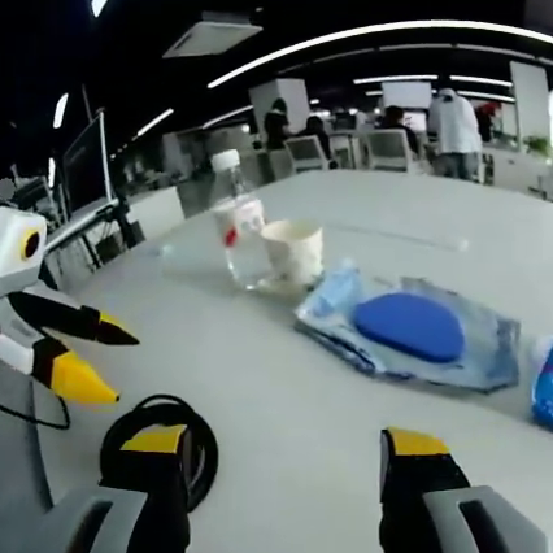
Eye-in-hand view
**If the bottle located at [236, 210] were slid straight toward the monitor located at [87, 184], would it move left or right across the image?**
left

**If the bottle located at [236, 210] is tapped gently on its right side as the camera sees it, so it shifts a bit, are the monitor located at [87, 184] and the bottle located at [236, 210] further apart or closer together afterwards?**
closer together

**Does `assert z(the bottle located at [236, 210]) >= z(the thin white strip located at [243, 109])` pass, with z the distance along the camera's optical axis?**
no

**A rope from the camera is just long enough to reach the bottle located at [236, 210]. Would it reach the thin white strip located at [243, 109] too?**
no

